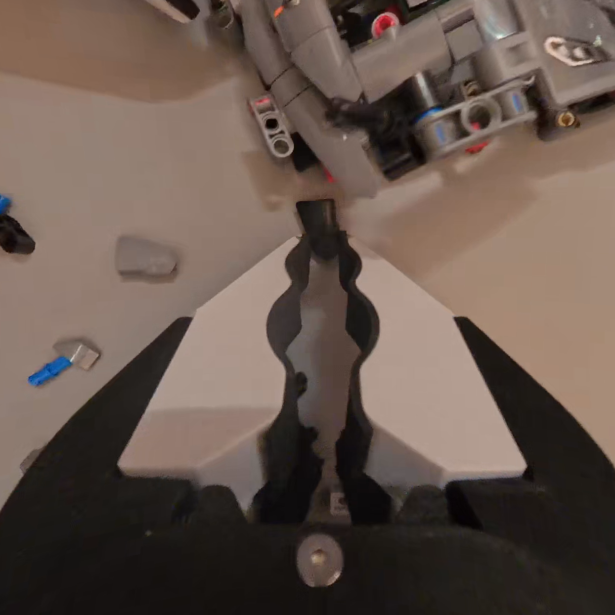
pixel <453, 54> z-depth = 10.0 cm
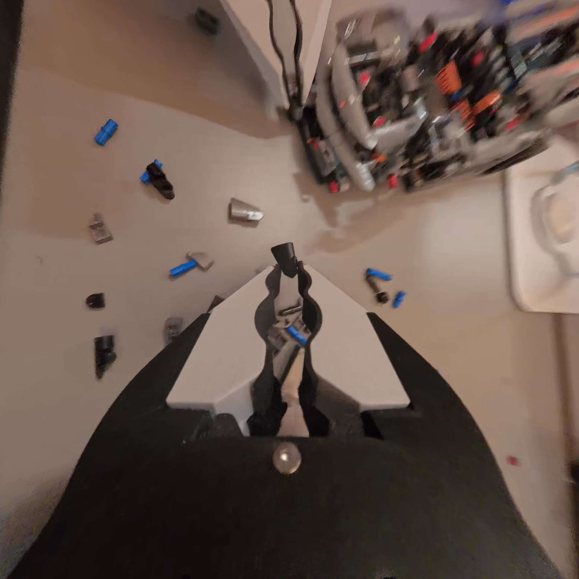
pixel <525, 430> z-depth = 25.7 cm
